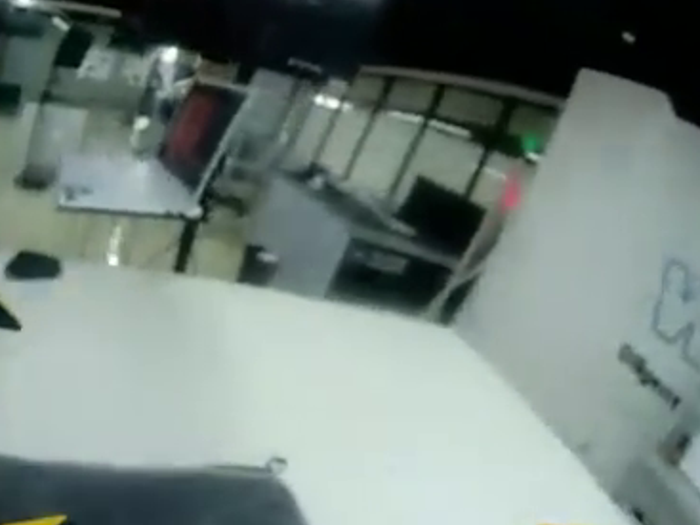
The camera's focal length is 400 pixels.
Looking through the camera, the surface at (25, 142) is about 260.5 cm away.
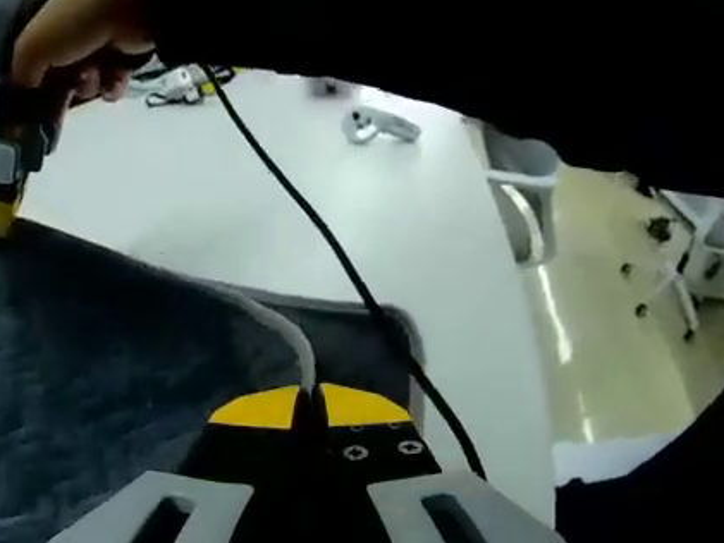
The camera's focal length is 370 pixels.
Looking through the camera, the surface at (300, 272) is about 29.1 cm away.
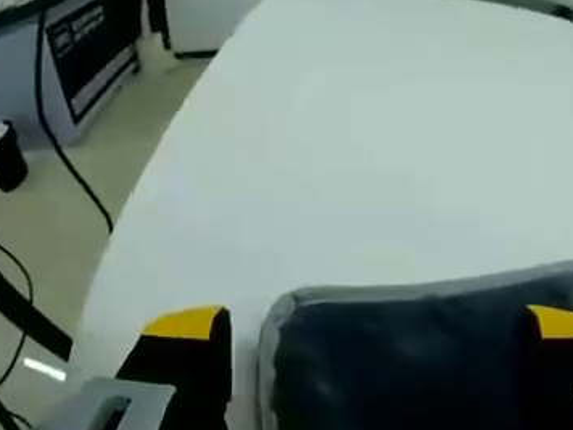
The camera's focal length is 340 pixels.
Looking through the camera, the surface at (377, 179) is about 21.2 cm away.
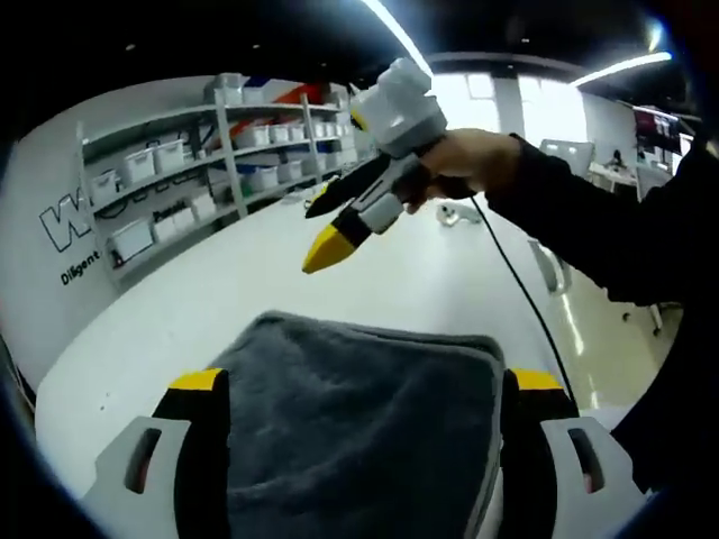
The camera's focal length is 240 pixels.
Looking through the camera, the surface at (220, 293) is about 43.9 cm away.
